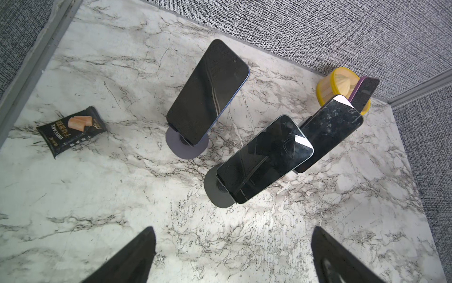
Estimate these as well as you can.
The sideways correction needed to align the end effector with the blue-edged phone near [220, 74] is 15 millimetres left.
The sideways correction needed to align the end effector with the dark grey stand near [220, 197] is 20 millimetres left.
The sideways correction needed to align the end effector with the black snack packet near [63, 134] is 256 millimetres left.
The TCP, moving up or down in the tool frame to center on the blue-edged phone near [220, 74], needs to go 69 millimetres up.
The along-axis distance from the fingertips to the blue-edged phone near [220, 74] works out to 186 millimetres.
The dark grey stand near [220, 197] is at a depth of 314 millimetres.
The distance between the lens and the black snack packet near [63, 134] is 242 millimetres.
